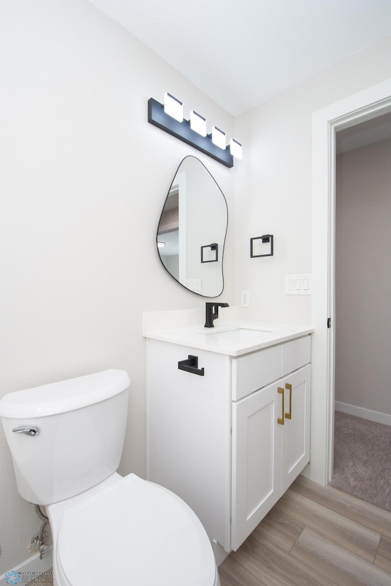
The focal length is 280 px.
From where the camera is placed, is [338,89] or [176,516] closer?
[176,516]

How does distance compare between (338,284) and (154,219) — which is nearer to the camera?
(154,219)

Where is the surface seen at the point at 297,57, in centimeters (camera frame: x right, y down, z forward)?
(56, -129, 154)

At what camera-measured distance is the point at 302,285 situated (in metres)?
1.68

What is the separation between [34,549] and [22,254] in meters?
1.12

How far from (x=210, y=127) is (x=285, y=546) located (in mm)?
2284

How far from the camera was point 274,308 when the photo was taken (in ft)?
5.94

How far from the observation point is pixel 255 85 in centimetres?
174

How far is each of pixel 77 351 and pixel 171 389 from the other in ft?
1.47

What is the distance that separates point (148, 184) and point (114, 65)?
21.7 inches

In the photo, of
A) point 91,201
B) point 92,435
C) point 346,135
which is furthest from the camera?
point 346,135

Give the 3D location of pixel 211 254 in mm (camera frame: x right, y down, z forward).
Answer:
(105, -247, 1813)

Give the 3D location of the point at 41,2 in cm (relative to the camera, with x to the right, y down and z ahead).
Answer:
(-60, -113, 109)

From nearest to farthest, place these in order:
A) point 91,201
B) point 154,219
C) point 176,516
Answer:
point 176,516
point 91,201
point 154,219

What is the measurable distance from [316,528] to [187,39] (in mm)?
2447

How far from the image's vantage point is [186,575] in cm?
65

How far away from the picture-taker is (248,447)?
1111 mm

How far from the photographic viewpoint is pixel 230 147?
1864 millimetres

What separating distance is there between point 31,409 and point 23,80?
1.18m

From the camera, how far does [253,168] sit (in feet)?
6.31

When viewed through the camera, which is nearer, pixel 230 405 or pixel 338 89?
pixel 230 405

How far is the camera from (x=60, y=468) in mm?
903

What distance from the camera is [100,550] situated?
706 millimetres
